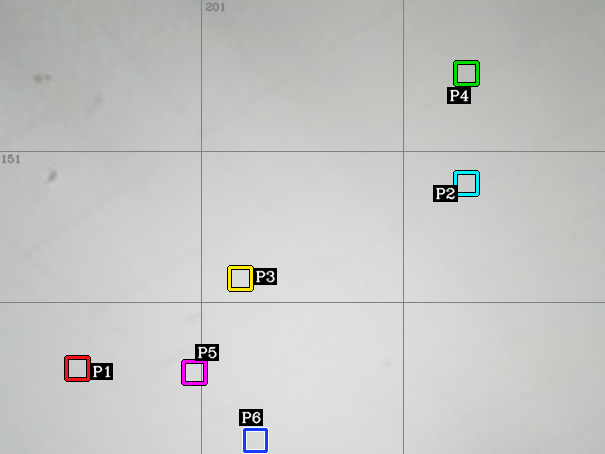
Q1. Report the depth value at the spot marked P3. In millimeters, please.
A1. 175 mm.

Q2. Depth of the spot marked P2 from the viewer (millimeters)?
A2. 158 mm.

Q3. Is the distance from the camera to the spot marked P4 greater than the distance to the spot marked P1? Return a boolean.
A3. False

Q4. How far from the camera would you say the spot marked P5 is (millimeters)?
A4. 192 mm.

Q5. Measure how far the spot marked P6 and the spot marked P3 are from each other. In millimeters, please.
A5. 50 mm.

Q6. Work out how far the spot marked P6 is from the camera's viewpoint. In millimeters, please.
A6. 204 mm.

